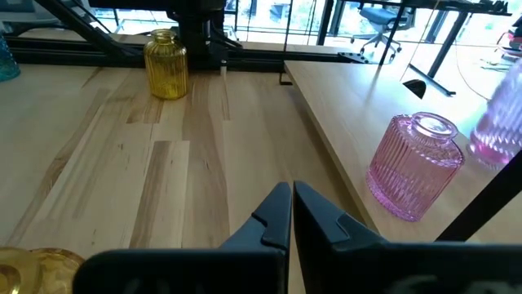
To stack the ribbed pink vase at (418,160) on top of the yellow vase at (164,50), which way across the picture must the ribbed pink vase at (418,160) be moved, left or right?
Left
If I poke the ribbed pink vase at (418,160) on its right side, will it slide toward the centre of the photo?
Yes
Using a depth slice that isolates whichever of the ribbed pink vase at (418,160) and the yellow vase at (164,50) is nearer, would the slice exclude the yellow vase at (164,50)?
Yes
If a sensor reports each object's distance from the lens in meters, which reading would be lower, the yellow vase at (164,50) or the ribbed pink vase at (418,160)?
The ribbed pink vase
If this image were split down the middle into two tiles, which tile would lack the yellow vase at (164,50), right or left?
Right
